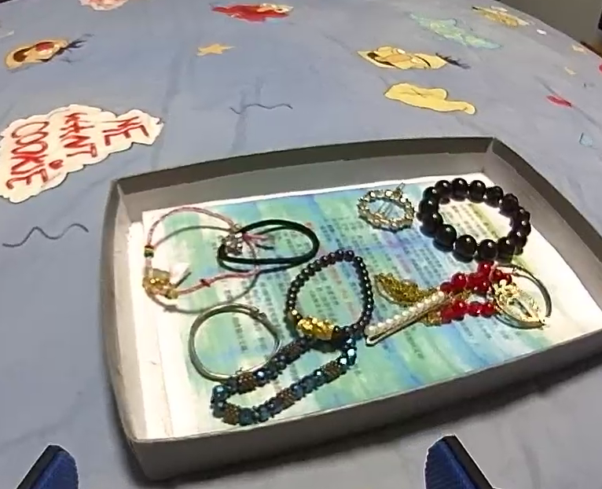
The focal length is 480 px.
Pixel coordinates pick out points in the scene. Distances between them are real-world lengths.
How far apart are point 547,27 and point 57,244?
1.15 meters

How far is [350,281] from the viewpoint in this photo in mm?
277

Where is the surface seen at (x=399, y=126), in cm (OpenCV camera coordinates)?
(9.2, -11.1, 43.6)

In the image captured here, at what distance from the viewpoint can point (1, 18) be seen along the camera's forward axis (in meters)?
0.70

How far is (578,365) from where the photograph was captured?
0.24 meters

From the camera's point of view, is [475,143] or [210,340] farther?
[475,143]

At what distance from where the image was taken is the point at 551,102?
0.56 metres

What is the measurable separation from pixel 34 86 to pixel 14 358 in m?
0.39

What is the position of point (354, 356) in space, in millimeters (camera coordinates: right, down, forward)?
(27, 54, 233)

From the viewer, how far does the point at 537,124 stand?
493 millimetres

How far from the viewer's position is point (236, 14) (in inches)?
27.91

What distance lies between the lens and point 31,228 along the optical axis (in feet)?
0.95

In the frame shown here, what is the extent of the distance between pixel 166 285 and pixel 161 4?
68.6 cm

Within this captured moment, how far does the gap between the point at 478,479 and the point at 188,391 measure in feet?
0.50

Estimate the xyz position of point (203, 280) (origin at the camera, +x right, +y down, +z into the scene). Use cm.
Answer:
(-5.4, 2.0, 26.8)

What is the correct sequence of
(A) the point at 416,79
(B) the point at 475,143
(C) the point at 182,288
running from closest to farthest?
(C) the point at 182,288 → (B) the point at 475,143 → (A) the point at 416,79

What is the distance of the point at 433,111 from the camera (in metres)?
0.47

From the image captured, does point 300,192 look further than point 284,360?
Yes

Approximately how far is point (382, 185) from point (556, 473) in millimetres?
231

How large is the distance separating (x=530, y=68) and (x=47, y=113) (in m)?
0.67

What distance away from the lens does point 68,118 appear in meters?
0.41

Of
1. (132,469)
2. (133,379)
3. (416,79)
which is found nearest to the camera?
(132,469)

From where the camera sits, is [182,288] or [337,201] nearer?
[182,288]
